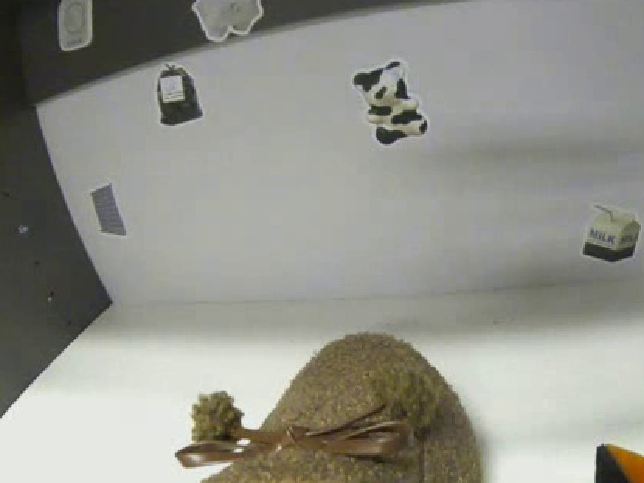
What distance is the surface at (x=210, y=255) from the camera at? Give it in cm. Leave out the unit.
38

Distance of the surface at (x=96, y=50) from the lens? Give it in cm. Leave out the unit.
31

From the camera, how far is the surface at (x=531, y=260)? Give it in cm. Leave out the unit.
30

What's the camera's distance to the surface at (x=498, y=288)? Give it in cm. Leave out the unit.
32

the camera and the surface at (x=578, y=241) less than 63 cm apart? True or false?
true

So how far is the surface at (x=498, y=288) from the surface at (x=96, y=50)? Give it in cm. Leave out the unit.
35

